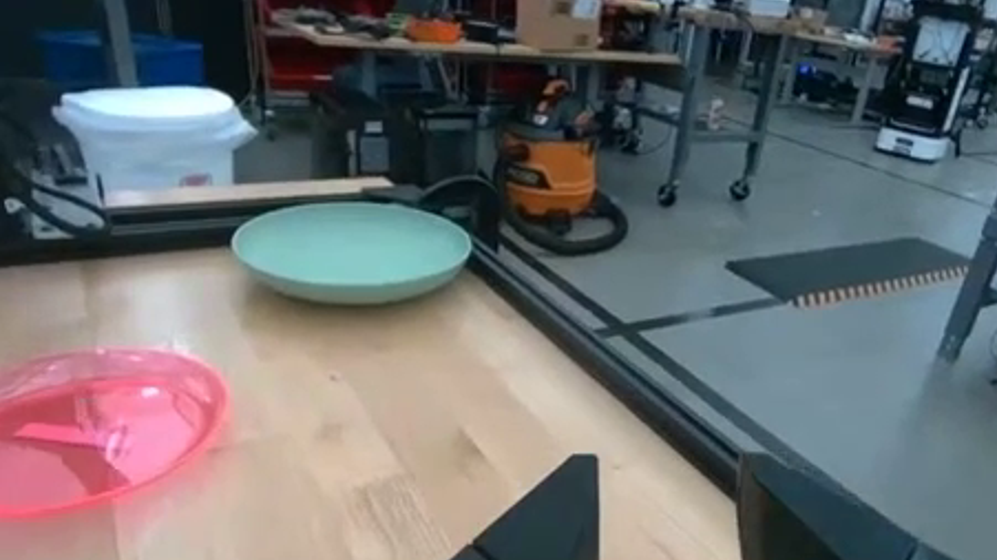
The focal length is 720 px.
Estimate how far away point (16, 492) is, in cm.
35.4
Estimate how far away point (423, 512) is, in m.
0.381
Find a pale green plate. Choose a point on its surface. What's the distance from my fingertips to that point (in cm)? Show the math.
Where the fingertips would meet: at (664, 484), depth: about 10.9 cm
Pale green plate: at (352, 253), depth: about 65.2 cm
Ahead = object depth - fingertip depth = 65.2 - 10.9 = 54.3 cm
Right of the fingertips: about -23.0 cm
Down from the fingertips: about -11.7 cm
Distance = sqrt(ahead^2 + right^2 + down^2) = sqrt(54.3^2 + (-23.0)^2 + (-11.7)^2) = 60.1 cm
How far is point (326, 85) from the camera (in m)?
3.146
